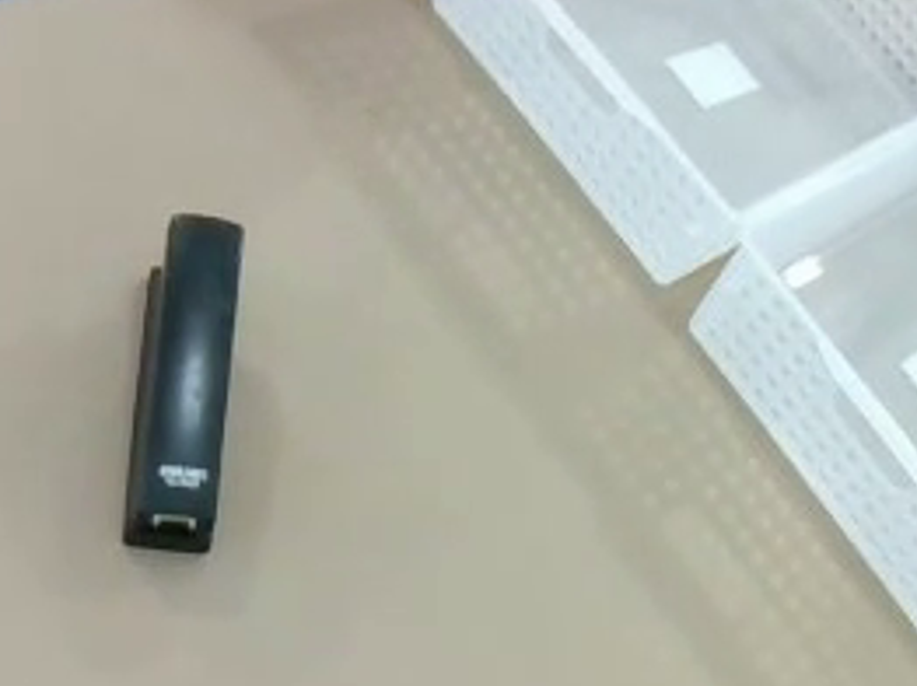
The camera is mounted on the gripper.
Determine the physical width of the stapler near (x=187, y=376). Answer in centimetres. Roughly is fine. 3 cm, roughly.
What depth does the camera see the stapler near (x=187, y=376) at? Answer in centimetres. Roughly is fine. It's roughly 44 cm from the lens.
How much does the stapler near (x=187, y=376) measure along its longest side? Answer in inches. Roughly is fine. It's about 5 in long.
